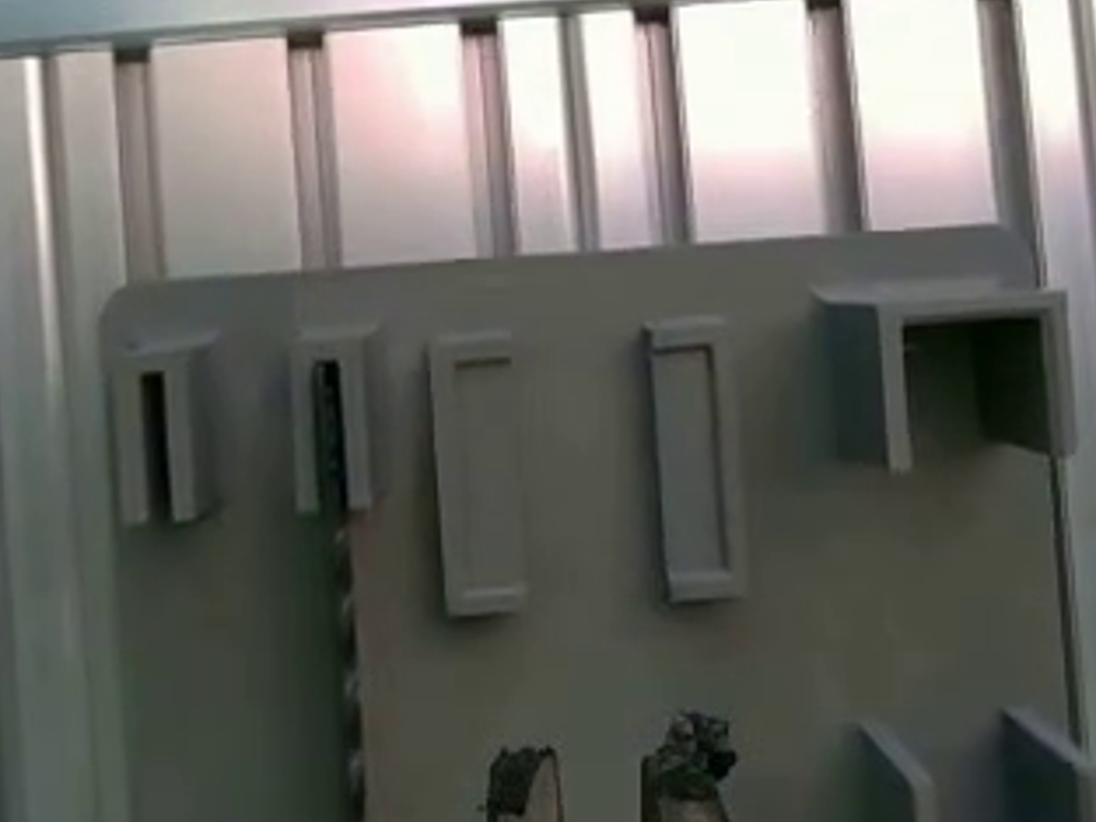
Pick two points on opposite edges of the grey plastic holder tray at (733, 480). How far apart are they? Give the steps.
Real size ≈ 20.6 cm
Opposite edges: (131, 676), (1063, 613)
Apparent size = √((1063 − 131)² + (676 − 613)²) = 934 px
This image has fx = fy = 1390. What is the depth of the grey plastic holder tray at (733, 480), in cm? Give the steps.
Depth = focal length × real size ÷ apparent size = 1390 × 20.6 ÷ 934 = 30.7 cm
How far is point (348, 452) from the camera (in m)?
0.282
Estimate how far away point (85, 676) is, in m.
0.308
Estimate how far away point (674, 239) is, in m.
0.316
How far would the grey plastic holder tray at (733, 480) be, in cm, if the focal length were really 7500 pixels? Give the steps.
Depth = focal length × real size ÷ apparent size = 7500 × 20.6 ÷ 934 = 165.4 cm
